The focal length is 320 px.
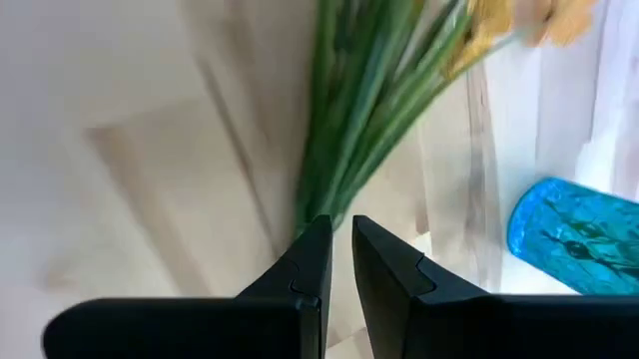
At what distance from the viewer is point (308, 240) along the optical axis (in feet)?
0.274

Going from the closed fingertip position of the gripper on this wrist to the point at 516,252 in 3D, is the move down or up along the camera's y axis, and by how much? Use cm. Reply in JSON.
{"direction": "down", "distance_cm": 3.3}

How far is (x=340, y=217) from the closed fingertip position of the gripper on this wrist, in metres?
0.048

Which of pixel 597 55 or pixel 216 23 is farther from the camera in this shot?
pixel 597 55

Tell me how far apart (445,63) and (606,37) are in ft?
0.430

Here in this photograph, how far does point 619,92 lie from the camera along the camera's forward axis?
0.731 feet

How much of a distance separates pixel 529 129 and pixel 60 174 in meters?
0.236

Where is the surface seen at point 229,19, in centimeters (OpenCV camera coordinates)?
(-3.1, -5.6, 11.3)

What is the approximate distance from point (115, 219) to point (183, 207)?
0.078ft

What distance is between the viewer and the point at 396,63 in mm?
142

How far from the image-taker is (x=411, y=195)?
0.573 feet

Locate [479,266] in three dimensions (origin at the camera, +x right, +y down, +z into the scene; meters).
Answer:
(0.111, 0.061, 0.221)

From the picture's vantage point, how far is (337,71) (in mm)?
133

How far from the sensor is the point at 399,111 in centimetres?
15.1

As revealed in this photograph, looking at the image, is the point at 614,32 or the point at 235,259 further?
the point at 614,32

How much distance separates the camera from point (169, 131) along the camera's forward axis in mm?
117

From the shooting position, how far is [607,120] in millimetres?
228

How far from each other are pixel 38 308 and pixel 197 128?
0.289 feet

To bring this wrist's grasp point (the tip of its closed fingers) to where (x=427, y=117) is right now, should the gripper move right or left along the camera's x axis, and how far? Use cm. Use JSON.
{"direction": "right", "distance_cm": 4.5}

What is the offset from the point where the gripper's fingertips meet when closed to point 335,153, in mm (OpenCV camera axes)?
(-3, -29, 32)

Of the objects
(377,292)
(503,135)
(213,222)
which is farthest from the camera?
(503,135)

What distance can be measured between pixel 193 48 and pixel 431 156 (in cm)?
12.4

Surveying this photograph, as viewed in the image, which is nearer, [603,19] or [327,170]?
[327,170]

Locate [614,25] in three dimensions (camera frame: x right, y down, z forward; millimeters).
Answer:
(183, -94, 198)

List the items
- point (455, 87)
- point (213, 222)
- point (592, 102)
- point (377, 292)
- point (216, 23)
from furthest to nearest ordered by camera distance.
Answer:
1. point (592, 102)
2. point (455, 87)
3. point (213, 222)
4. point (216, 23)
5. point (377, 292)

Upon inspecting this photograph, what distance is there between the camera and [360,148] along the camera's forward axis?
0.482 feet

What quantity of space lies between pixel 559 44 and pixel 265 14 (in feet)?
0.566
